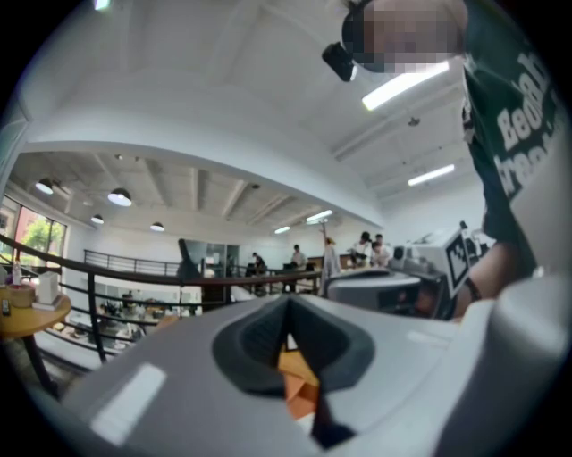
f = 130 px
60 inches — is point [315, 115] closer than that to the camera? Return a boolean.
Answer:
false
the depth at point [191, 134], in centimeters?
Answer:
I'd say 111.2 centimeters.
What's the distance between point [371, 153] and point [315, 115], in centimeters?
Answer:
Roughly 173.1 centimeters in a straight line.
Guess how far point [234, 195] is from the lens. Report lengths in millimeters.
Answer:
Approximately 4649 millimeters.
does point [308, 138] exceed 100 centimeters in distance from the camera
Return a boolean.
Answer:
true
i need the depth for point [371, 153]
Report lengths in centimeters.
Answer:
It's roughly 275.4 centimeters from the lens.
